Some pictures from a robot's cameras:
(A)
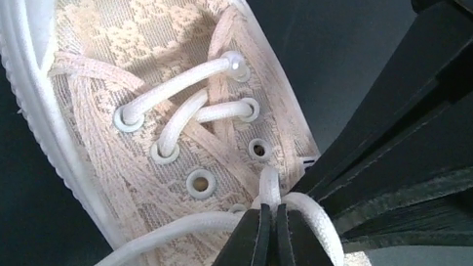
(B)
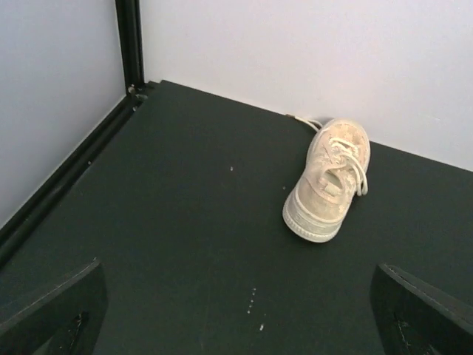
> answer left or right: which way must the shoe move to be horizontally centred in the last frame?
left
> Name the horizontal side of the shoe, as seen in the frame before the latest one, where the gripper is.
right
